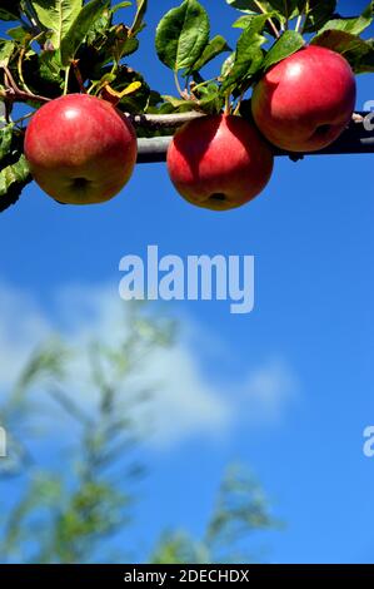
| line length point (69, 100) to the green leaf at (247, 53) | 12.2 cm. |
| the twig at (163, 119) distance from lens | 94.4 cm. |
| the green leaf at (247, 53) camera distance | 89.5 cm. |
